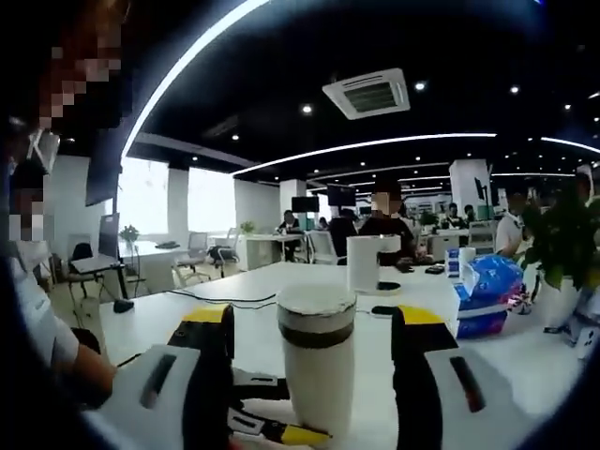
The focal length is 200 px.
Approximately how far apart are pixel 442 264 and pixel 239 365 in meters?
1.05

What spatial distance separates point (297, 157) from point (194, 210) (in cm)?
309.3

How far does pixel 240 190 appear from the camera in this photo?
18.776 feet

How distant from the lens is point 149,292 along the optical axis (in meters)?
1.93

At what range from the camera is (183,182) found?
4.40m

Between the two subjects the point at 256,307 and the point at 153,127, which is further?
the point at 153,127

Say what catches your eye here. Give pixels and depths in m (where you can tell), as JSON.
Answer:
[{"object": "blue bag", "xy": [487, 286]}, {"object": "lid", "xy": [317, 314], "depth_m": 0.111}]

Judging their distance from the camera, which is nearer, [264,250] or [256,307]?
[256,307]

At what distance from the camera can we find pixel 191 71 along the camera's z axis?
172.3 cm

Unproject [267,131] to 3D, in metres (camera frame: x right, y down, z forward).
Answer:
(-0.875, -1.825, 3.779)

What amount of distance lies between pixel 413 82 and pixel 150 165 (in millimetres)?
5625

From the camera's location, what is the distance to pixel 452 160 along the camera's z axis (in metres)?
4.75

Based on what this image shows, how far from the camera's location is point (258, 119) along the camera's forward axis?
10.763 ft

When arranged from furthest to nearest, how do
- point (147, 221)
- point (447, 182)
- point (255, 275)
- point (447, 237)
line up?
point (447, 182), point (147, 221), point (447, 237), point (255, 275)

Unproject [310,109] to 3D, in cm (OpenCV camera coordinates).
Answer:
(1.9, -189.9, 304.2)

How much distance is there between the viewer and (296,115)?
3236 mm

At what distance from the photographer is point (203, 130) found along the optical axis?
131.91 inches

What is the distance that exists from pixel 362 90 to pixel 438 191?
4.53 m
